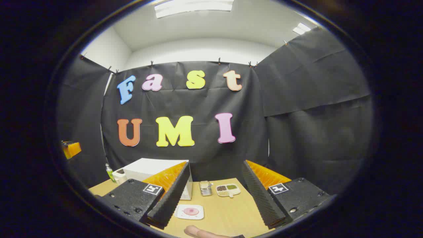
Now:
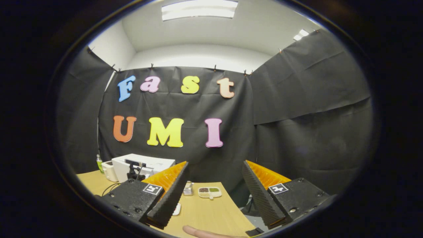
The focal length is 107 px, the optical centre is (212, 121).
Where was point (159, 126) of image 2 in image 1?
[167, 125]
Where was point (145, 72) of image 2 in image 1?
[146, 71]
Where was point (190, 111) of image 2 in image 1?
[198, 107]
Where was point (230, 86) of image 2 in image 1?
[237, 79]
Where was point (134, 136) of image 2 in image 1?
[142, 139]
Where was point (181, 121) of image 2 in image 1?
[190, 118]
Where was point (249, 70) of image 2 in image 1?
[253, 62]
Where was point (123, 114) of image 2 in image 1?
[126, 117]
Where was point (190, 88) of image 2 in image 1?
[195, 83]
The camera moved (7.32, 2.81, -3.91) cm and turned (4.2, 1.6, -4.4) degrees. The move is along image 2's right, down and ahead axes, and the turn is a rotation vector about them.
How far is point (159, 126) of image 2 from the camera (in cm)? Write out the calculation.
Match in image 1: (167, 125)
Lens distortion: too large to triangulate
Depth ≈ 95.6 cm
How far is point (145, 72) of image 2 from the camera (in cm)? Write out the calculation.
Match in image 1: (146, 71)
Lens distortion: too large to triangulate
Depth ≈ 100.4 cm
